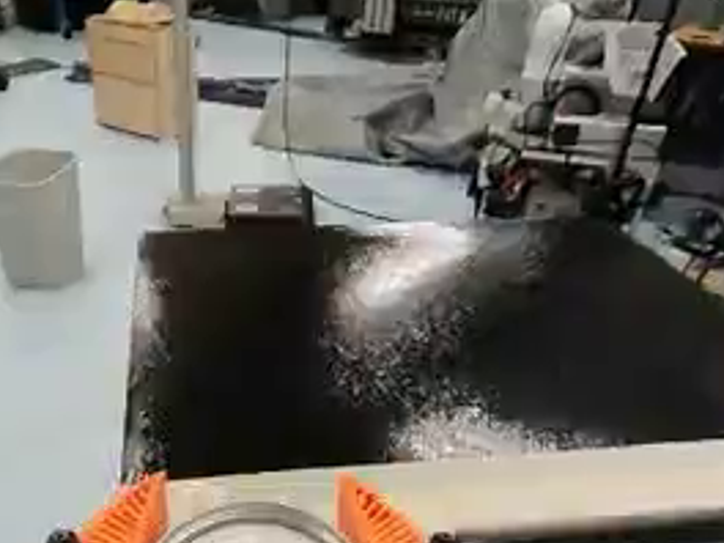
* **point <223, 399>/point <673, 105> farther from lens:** point <673, 105>
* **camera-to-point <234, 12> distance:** 776 cm
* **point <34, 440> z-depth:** 144 cm
